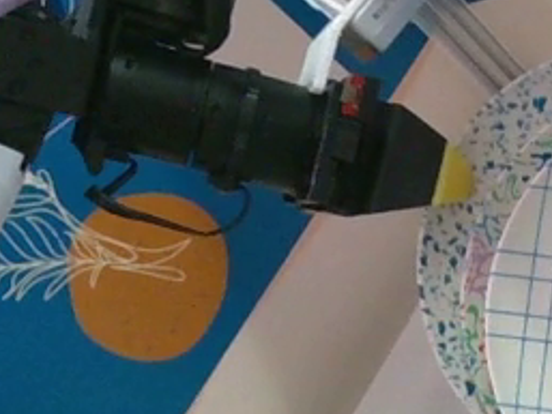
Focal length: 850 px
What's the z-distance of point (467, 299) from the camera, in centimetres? It's about 45.2 centimetres away.
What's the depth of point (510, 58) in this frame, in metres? Roughly 0.965 metres from the viewpoint.
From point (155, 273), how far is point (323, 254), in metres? 0.182 metres or so.
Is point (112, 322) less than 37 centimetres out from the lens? no
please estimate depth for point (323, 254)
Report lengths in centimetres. It's about 89.9 centimetres away.
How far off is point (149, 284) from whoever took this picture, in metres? 0.821 metres from the camera.
